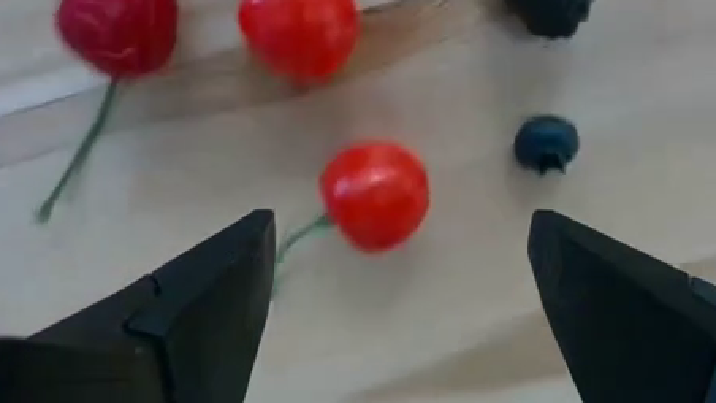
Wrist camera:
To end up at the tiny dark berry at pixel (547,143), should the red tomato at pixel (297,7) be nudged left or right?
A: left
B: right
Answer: B: right
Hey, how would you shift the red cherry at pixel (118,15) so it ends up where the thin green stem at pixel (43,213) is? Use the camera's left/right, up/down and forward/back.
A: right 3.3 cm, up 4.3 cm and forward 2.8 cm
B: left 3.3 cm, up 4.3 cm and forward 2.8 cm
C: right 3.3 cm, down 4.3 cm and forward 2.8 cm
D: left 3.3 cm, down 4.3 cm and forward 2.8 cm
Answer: D: left 3.3 cm, down 4.3 cm and forward 2.8 cm
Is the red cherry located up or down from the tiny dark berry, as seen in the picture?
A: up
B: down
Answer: A: up
